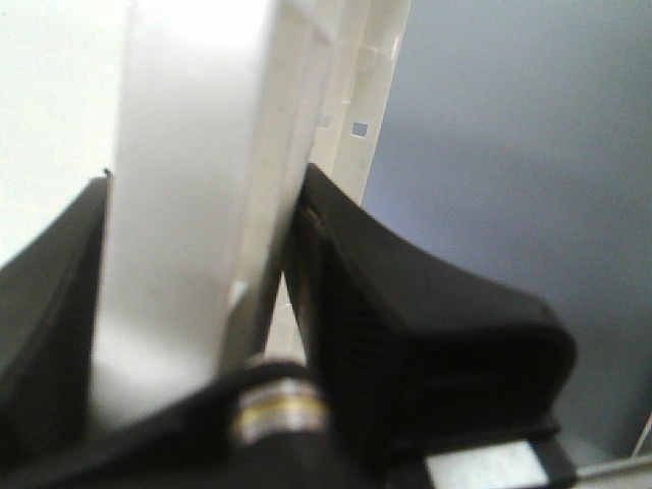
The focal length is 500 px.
The range from the camera to pixel x=82, y=422 is eight centimetres.
Pixel x=424, y=278 and pixel x=165, y=362 are four centimetres apart.
In the real scene, pixel x=207, y=225 and pixel x=57, y=405 are separated by three centimetres, point to point.
Between pixel x=49, y=354 and pixel x=82, y=422, the distance is two centimetres.
